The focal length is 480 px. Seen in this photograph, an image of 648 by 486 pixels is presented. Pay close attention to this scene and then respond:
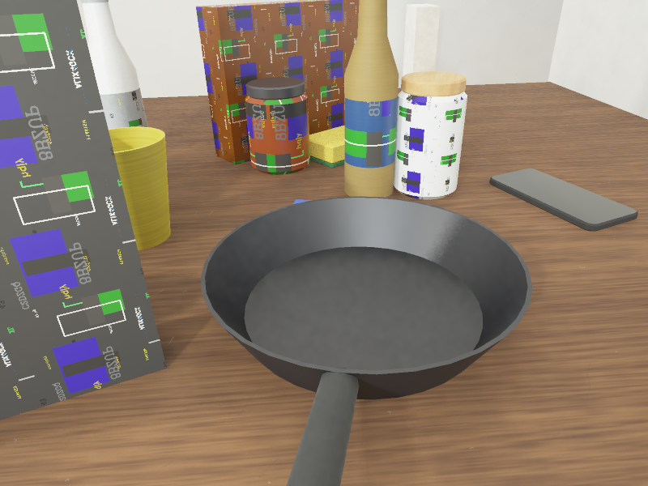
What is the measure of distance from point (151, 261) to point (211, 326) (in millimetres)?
127

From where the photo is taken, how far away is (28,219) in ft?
0.821

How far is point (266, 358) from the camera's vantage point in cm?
28.6

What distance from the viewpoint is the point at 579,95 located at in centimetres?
102.6

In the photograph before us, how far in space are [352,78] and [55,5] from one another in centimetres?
33.9

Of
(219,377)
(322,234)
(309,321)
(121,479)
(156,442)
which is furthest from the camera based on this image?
(322,234)

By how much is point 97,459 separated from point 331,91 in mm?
626

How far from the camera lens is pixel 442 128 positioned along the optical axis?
0.520m

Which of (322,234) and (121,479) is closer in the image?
(121,479)

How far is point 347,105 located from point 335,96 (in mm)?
249

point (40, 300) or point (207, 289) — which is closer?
point (40, 300)

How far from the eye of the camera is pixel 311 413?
9.21 inches

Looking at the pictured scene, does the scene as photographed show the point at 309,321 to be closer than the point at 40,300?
No

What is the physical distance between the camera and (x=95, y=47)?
56.6 centimetres

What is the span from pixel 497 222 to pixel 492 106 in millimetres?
534

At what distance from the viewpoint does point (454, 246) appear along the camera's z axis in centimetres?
42.2

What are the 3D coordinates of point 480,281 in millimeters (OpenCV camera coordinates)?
(127, 31, 388)

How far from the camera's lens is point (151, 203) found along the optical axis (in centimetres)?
45.8

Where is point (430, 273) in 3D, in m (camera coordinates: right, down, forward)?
(0.093, 0.027, 0.419)

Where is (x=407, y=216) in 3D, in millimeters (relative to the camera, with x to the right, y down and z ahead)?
(79, -25, 453)

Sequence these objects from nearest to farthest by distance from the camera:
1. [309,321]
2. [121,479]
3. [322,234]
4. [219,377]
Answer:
[121,479]
[219,377]
[309,321]
[322,234]

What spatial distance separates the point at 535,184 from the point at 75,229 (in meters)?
0.508

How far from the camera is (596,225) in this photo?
1.585 feet
